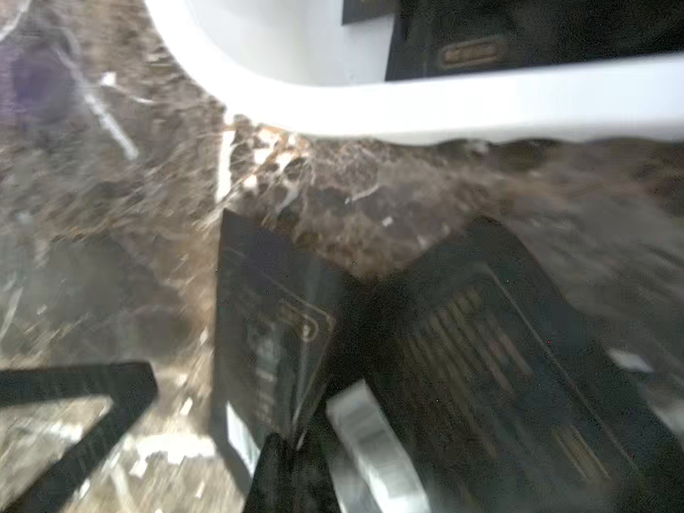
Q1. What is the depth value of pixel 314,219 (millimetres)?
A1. 126 mm or so.

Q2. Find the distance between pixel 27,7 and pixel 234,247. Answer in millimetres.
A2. About 196 mm.

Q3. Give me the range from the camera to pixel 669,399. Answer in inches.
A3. Looks like 3.9 in.

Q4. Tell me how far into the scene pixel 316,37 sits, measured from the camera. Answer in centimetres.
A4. Depth: 11.2 cm.

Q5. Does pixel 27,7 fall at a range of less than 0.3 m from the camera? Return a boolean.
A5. true

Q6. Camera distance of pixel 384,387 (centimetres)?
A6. Its depth is about 12.0 cm.

